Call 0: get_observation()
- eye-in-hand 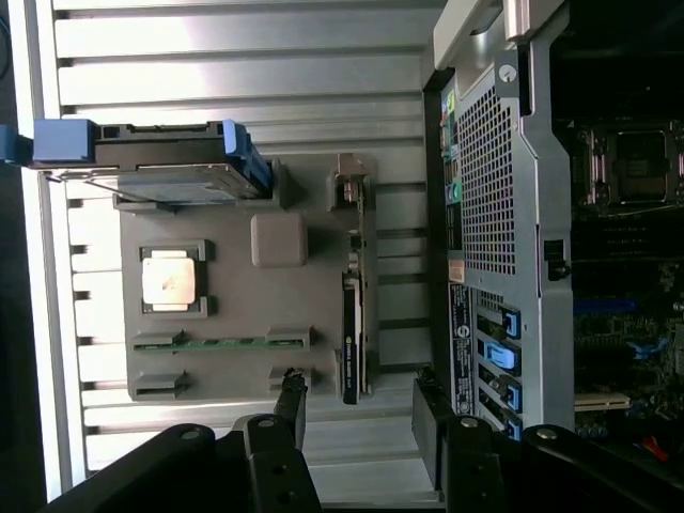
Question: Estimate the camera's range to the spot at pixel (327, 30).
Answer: roughly 36.0 cm

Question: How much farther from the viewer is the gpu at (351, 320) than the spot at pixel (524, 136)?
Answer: roughly 7.5 cm

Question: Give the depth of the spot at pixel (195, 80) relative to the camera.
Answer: roughly 35.9 cm

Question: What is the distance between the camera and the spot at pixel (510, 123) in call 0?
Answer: roughly 22.7 cm

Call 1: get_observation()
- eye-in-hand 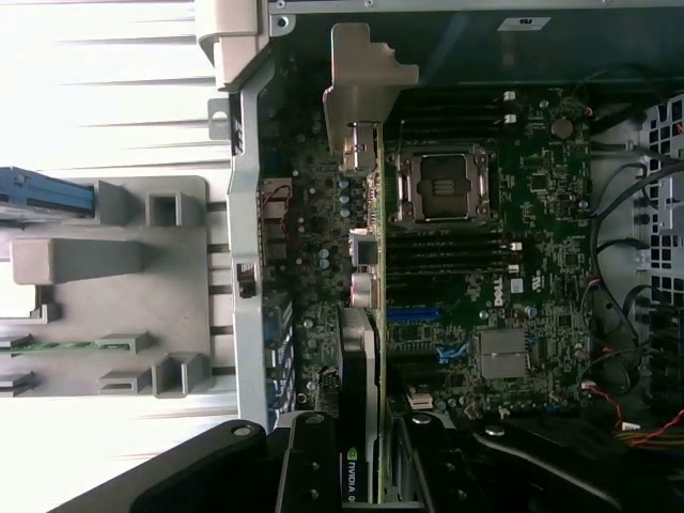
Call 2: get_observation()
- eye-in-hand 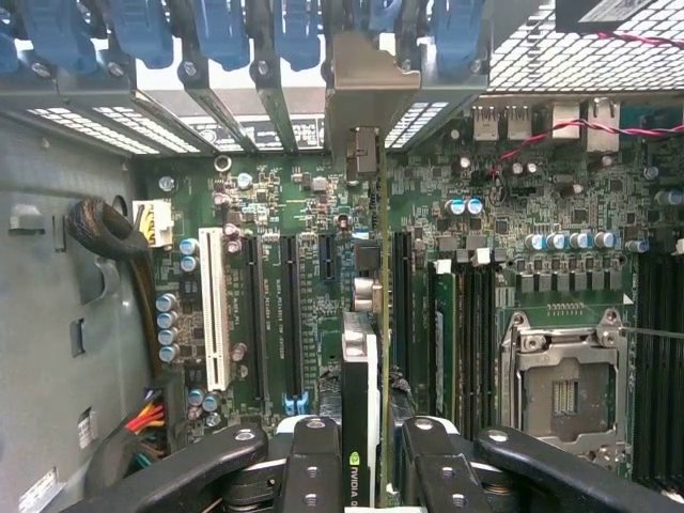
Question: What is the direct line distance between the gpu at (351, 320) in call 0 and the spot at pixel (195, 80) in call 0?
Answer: roughly 24.6 cm

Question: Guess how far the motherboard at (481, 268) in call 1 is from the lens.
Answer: roughly 39.1 cm

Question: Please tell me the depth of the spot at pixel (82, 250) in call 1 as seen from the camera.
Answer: roughly 29.1 cm

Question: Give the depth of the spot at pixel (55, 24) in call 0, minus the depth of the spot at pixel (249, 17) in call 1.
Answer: 12.5 cm

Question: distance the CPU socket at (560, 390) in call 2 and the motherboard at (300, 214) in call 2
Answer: roughly 18.0 cm

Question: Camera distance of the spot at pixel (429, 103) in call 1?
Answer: roughly 38.3 cm

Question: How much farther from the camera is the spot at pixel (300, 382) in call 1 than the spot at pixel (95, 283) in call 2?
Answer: 20.7 cm

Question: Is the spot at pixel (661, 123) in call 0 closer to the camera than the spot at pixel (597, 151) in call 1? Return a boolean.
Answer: true

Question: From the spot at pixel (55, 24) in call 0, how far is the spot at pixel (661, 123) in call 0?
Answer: roughly 52.2 cm

